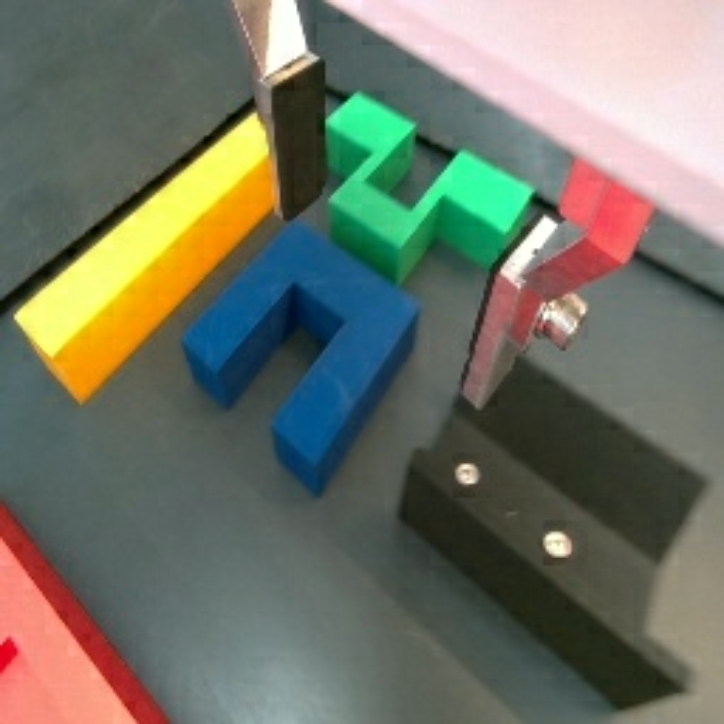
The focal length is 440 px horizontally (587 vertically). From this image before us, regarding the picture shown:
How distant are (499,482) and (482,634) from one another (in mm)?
60

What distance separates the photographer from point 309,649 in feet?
0.678

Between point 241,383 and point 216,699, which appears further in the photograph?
point 241,383

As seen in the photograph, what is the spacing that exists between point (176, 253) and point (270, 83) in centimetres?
16.0

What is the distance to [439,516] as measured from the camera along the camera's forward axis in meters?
0.206

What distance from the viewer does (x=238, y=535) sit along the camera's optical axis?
0.755 ft

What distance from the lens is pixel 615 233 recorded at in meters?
0.090

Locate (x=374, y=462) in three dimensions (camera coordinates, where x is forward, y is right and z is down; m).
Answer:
(0.251, 0.012, 0.041)

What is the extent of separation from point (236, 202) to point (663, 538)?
29.6 cm

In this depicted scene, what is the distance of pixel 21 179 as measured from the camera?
29.7cm

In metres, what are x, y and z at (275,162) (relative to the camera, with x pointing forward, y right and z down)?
(0.164, -0.029, -0.056)

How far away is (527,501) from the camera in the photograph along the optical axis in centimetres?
23.4

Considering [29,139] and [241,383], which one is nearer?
[241,383]

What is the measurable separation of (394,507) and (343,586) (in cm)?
4.2

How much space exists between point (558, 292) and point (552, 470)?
0.503 ft

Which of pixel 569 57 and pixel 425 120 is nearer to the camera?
pixel 569 57

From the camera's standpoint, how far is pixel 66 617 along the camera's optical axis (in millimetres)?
169

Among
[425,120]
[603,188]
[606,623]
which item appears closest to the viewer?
[603,188]

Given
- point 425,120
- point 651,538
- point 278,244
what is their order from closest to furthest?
point 651,538
point 278,244
point 425,120

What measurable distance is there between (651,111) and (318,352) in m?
0.238

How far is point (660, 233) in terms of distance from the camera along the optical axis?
318mm

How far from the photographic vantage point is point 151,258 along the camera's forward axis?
0.269 metres

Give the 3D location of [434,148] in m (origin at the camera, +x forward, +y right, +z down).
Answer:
(0.389, 0.071, -0.143)
